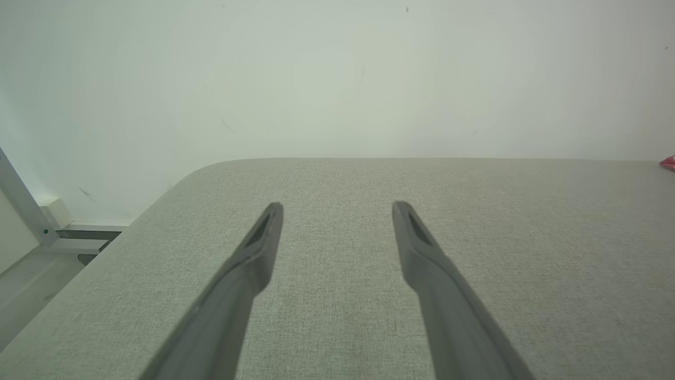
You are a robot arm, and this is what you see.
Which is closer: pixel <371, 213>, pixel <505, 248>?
Pixel <505, 248>.
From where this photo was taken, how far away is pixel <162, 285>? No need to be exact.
10 in.
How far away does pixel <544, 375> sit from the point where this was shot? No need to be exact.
7 in.
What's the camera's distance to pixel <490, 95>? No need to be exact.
24 in.
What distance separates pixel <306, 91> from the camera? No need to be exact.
24 in.
